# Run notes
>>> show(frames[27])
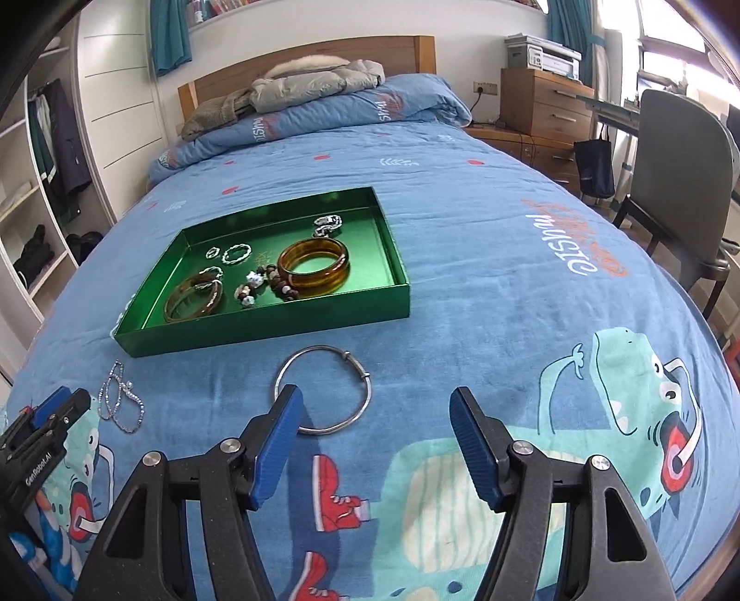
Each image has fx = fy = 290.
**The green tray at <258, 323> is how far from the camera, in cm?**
21.5 cm.

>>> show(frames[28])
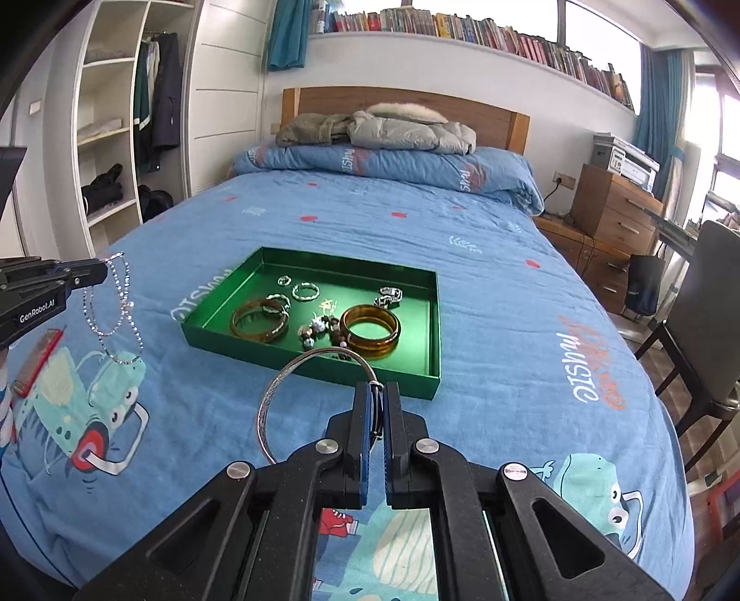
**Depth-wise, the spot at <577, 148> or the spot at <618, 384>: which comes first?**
Looks like the spot at <618, 384>.

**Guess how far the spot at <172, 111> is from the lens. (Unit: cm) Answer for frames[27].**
Roughly 114.4 cm.

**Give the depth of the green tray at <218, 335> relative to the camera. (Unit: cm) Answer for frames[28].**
The depth is 27.8 cm.

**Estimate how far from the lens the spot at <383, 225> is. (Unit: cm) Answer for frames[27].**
I'd estimate 30.0 cm.

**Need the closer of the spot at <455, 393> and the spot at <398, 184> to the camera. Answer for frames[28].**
It looks like the spot at <455, 393> is nearer.

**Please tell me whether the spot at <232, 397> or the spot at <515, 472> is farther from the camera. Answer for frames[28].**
The spot at <232, 397>, by depth.

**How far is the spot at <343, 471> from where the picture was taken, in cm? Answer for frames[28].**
The camera is 6.8 cm from the spot at <343, 471>.

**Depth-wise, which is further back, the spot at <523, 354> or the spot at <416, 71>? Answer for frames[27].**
Farther: the spot at <416, 71>

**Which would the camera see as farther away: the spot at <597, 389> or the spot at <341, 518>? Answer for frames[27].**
The spot at <597, 389> is deeper.

